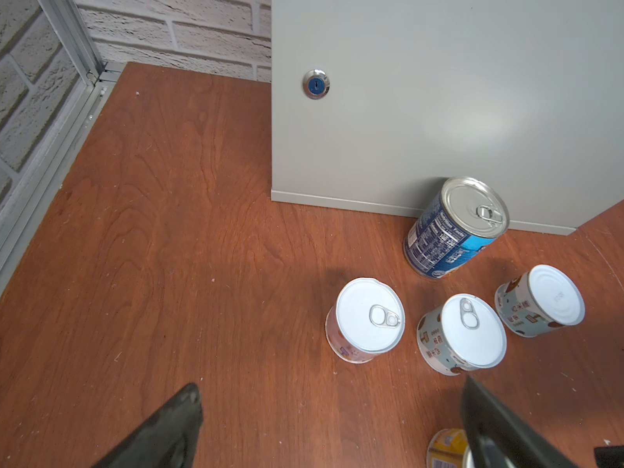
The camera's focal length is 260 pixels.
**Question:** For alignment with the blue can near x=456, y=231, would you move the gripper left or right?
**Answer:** Right.

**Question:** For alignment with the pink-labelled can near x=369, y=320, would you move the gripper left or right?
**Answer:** Right.

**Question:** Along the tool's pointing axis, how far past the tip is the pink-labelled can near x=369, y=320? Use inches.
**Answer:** 5.8 in.

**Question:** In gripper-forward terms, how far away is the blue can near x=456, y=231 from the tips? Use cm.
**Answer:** 21.0 cm.

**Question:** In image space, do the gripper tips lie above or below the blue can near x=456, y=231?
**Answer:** Below.

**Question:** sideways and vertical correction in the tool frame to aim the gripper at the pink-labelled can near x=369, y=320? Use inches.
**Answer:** 1.6 in to the right; 4.0 in down.

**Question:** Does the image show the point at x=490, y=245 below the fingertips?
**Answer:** No.

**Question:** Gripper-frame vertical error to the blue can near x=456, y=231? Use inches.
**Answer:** 1.4 in down.

